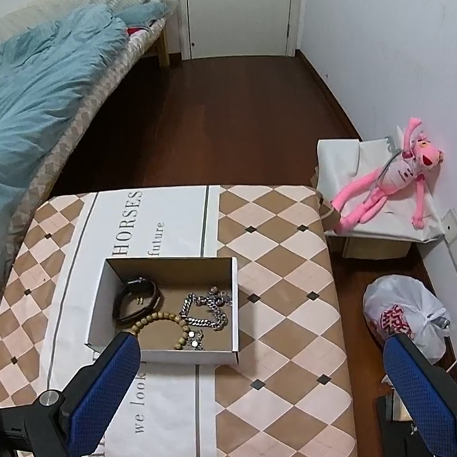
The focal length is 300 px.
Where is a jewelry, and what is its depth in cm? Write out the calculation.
Pixel: (216, 297)
Opposite edges: (201, 327), (209, 289)
Size in pixels = √((209 - 201)² + (327 - 289)²) = 39 px
Physical size ≈ 5.4 cm
Distance = focal length × physical size / size in pixels = 300 × 5.4 / 39 = 41.5 cm
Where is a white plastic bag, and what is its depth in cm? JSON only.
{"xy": [397, 302], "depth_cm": 73.4}
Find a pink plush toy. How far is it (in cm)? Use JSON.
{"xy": [418, 158], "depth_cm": 71.6}
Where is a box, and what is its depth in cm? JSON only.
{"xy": [177, 278], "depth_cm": 39.1}
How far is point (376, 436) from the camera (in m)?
0.648
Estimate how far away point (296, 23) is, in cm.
180.9
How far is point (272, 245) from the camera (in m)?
0.456
